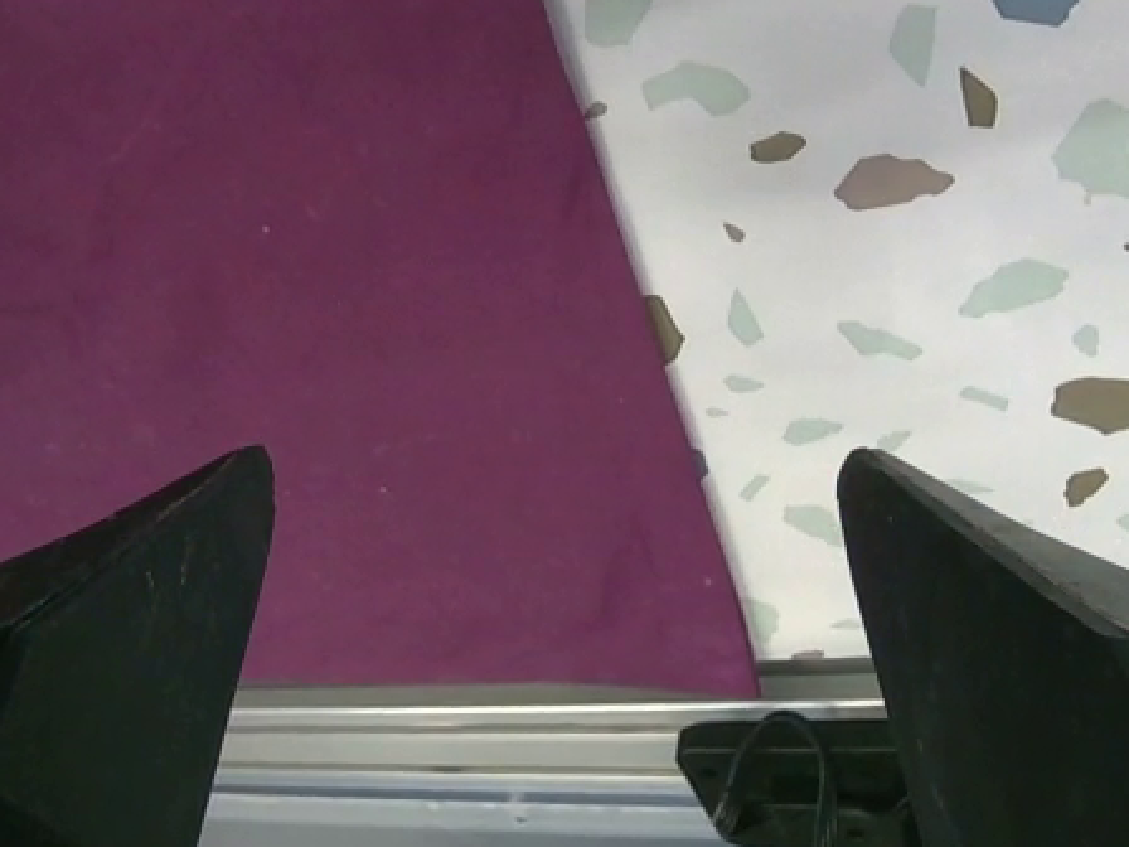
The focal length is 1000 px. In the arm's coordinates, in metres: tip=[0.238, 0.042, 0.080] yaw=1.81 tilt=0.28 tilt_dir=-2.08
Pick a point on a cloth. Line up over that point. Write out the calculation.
Cloth: at (167, 144)
Spot straight below the gripper: (634, 213)
Offset right in the picture ≈ -0.102 m
Offset up in the picture ≈ 0.006 m
Picture right, in the arm's axes = (cos(yaw), sin(yaw)) = (cos(1.81), sin(1.81)) = (-0.237, 0.972)
Picture up, in the arm's axes = (-sin(yaw), cos(yaw)) = (-0.972, -0.237)
Move = offset right · picture right + offset up · picture up = -0.102 · (-0.237, 0.972) + 0.006 · (-0.972, -0.237) = (0.018, -0.101) m
Goal = tip + move = (0.238, 0.042) + (0.018, -0.101) = (0.256, -0.059) m
Distance to move = √(0.018² + (-0.101)²) = 0.103 m
Lined up before the move (within 0.02 m)? 0.103 ≥ 0.02, so no
